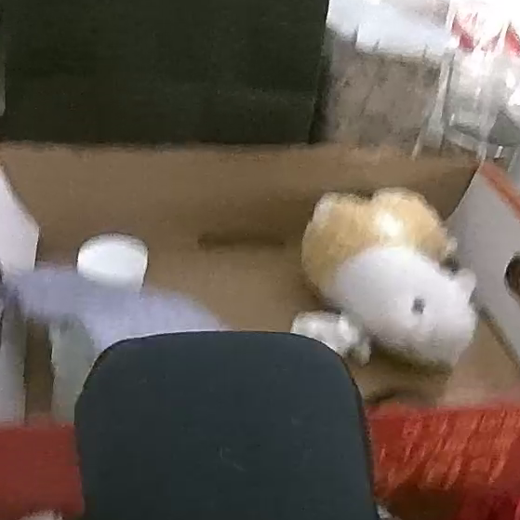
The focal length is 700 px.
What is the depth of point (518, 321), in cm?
39.8
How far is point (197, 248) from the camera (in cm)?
44.9
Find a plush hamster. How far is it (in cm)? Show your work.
Location: (372, 255)
Opposite edges: (319, 201), (473, 335)
Span in pixels = √((473 − 319)² + (335 − 201)²) = 204 px
Actual span ≈ 11.8 cm
Depth = focal length × actual span ÷ span in pixels = 700 × 11.8 ÷ 204 = 40.5 cm
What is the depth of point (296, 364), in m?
0.161
